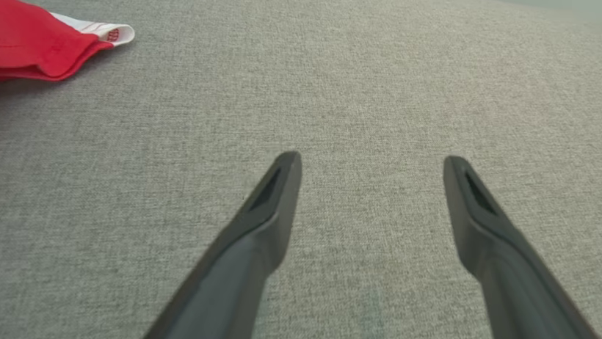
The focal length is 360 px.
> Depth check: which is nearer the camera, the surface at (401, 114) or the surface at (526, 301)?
The surface at (526, 301) is closer.
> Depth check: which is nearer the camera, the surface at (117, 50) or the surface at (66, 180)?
The surface at (66, 180) is closer.
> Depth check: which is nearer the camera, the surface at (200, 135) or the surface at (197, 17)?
The surface at (200, 135) is closer.
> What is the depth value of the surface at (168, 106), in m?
The depth is 0.199 meters.
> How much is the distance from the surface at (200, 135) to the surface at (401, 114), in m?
It comes to 0.113 meters.
